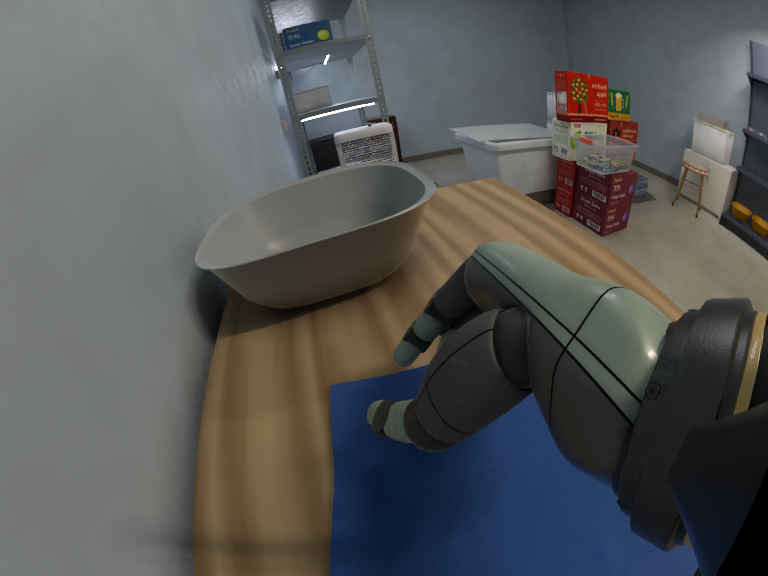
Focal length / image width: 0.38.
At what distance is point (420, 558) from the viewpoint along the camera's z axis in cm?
12.5

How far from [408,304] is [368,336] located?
58 mm

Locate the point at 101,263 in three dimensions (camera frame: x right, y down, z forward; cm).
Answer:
(-24.1, -2.1, 16.6)

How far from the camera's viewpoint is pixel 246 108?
0.802 meters

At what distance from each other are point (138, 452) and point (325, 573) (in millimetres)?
167

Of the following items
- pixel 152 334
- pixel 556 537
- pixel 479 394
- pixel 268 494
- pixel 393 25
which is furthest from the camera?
pixel 393 25

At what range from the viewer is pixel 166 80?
11.27 inches

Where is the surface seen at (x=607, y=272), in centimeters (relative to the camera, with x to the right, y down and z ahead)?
(27.8, -1.9, 29.0)

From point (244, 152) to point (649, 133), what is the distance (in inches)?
167.61

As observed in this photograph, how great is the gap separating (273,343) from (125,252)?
0.188 metres

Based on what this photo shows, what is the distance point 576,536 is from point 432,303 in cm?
19.0

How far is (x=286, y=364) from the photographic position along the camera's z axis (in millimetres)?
277

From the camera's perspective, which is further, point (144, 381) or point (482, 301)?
point (144, 381)

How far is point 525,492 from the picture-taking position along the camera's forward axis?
14.4 cm

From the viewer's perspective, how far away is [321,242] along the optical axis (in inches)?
10.16

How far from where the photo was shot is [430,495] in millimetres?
158

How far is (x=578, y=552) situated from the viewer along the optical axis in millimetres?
99

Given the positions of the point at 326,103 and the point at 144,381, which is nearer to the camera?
the point at 144,381

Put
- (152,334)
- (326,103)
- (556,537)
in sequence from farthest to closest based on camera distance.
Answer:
1. (326,103)
2. (152,334)
3. (556,537)

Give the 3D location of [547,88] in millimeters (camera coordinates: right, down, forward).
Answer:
(2363, -2883, 3073)

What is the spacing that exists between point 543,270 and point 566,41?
516.2 cm

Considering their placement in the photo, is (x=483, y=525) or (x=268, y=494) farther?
(x=268, y=494)

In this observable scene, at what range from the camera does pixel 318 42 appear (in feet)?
4.879
